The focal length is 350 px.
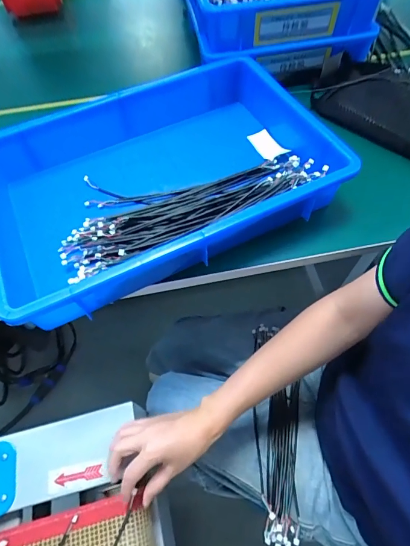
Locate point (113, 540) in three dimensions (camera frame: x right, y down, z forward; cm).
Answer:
(-10.6, 30.8, 41.5)

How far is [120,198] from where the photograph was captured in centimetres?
48.6

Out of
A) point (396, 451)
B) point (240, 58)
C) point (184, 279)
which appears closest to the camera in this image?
point (396, 451)

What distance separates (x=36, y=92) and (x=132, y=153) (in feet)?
2.533

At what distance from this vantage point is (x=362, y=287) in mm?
385

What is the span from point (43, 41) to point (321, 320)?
102.0 centimetres

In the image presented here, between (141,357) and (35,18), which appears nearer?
(35,18)

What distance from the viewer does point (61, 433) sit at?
1.499 feet

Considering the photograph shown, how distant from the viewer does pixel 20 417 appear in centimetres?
100.3

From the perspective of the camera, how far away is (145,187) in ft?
1.603

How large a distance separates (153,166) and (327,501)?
0.519m

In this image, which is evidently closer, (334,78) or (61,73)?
(334,78)

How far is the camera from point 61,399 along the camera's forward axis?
106.9 cm

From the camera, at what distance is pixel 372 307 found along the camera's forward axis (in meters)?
0.377

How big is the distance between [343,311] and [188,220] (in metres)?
0.213

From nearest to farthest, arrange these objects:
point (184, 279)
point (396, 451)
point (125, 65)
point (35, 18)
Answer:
point (396, 451), point (184, 279), point (35, 18), point (125, 65)

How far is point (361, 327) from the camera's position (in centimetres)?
38.6

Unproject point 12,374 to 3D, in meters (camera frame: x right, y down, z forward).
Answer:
(-0.563, 0.293, 1.021)

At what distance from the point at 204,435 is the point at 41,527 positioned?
22.0cm

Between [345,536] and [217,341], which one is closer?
[345,536]

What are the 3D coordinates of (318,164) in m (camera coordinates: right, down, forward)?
(0.143, -0.139, 0.430)

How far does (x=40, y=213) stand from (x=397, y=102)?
1.754ft

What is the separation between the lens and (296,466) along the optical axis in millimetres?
493
